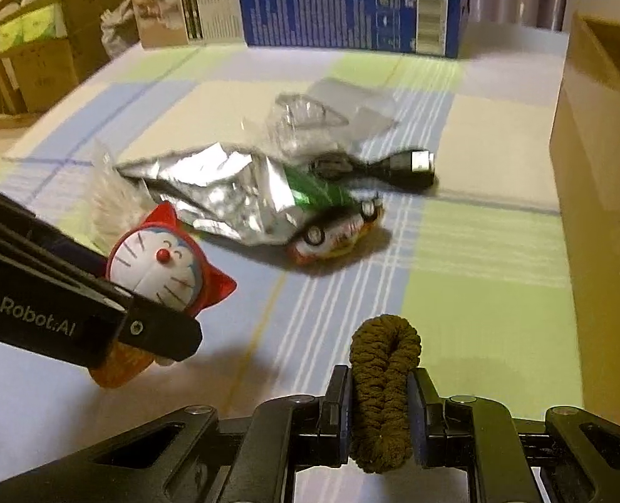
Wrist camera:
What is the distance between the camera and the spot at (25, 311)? 95 millimetres
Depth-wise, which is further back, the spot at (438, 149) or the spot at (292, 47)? the spot at (292, 47)
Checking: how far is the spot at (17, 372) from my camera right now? 249 millimetres
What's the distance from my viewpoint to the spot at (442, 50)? 500 millimetres
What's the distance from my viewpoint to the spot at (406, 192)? 334 millimetres
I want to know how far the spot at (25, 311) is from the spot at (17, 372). 205 millimetres
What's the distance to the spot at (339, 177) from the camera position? 345 millimetres
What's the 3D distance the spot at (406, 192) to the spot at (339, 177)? 51 millimetres
